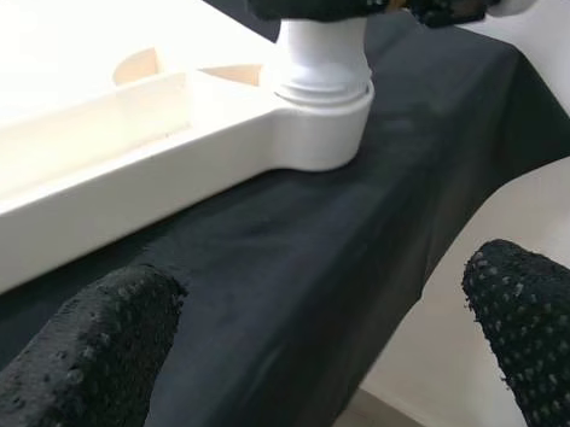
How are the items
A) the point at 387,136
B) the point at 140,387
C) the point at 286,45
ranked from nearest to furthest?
1. the point at 140,387
2. the point at 286,45
3. the point at 387,136

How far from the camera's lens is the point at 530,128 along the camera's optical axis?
1.435ft

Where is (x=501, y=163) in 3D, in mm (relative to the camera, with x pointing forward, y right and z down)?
(451, 199, -46)

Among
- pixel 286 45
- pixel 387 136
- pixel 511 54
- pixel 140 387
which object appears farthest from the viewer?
pixel 511 54

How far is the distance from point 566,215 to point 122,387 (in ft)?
1.61

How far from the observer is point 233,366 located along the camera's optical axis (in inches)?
8.44

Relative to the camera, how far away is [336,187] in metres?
0.31

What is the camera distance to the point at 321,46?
10.59 inches

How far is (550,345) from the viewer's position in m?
0.07

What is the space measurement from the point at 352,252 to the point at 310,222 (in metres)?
0.03

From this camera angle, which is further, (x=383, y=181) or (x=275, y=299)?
(x=383, y=181)

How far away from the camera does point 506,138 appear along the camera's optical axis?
17.57 inches

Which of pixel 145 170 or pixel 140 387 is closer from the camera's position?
pixel 140 387

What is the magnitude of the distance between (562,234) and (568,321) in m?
0.47

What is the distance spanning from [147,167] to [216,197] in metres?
0.06

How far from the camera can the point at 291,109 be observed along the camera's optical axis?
286 millimetres

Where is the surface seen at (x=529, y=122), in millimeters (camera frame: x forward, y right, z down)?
(436, 217, -81)

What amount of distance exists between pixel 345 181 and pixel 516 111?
22.1cm

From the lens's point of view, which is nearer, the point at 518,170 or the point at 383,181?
the point at 383,181

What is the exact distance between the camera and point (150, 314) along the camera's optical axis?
0.09m

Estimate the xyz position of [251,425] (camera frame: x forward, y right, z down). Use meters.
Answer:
(0.212, -0.015, 0.093)

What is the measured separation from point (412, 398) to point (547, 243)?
421 millimetres

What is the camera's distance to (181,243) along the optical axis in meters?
0.26
